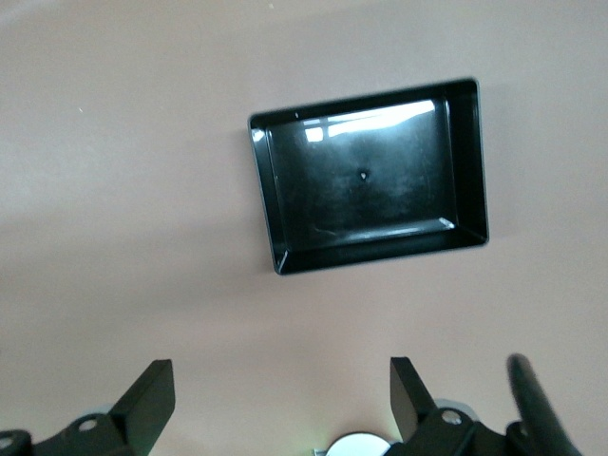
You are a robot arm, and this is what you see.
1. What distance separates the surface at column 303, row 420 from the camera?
Approximately 732 mm.
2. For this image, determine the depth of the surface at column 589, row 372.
Roughly 680 mm.
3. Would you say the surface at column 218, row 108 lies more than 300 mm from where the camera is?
Yep
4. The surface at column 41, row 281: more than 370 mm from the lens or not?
Yep
